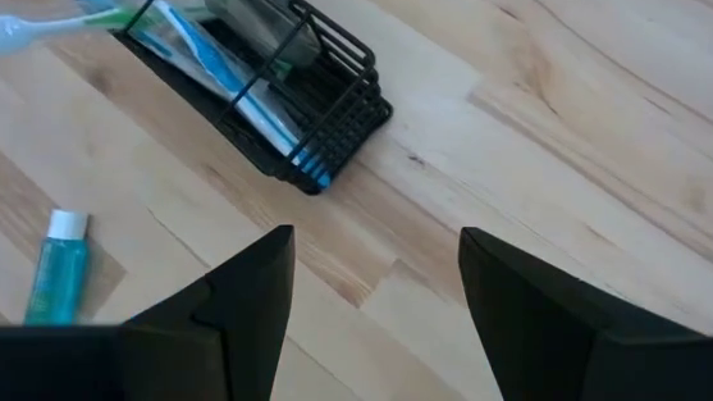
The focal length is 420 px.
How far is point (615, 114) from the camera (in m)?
0.263
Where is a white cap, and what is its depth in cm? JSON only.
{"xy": [69, 222], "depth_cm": 29.4}
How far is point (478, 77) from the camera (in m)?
0.280
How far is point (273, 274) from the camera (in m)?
0.083
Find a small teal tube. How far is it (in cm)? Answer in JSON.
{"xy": [51, 310], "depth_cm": 28.8}
